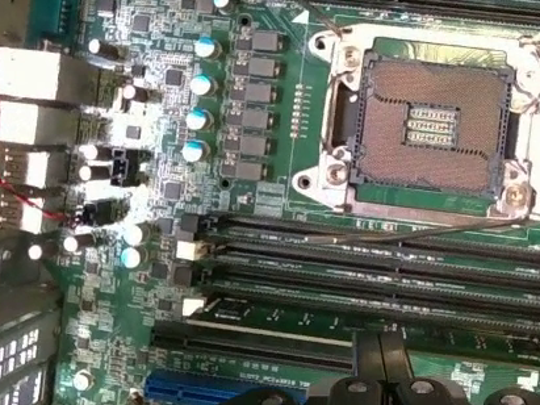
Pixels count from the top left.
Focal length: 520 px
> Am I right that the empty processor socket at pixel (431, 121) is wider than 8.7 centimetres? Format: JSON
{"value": false}
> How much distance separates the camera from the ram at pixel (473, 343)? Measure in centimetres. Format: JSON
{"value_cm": 19.4}
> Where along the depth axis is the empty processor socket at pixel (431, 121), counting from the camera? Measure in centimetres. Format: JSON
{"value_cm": 20.7}
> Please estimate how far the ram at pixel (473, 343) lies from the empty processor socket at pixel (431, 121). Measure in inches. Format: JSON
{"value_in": 3.4}
